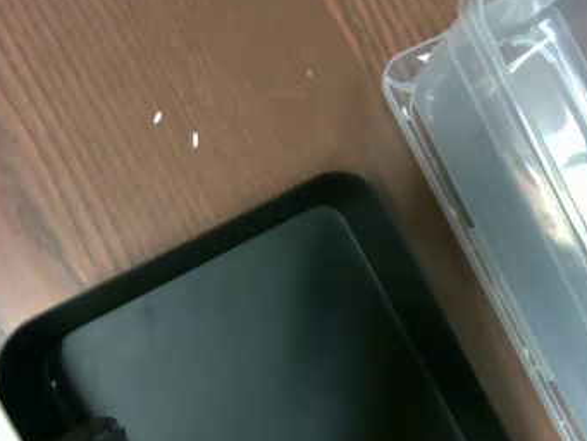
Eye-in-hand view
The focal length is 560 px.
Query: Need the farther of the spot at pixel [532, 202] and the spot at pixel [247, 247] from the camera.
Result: spot at pixel [247, 247]
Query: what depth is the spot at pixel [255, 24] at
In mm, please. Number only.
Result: 326
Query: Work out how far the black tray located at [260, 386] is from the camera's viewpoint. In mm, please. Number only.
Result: 291
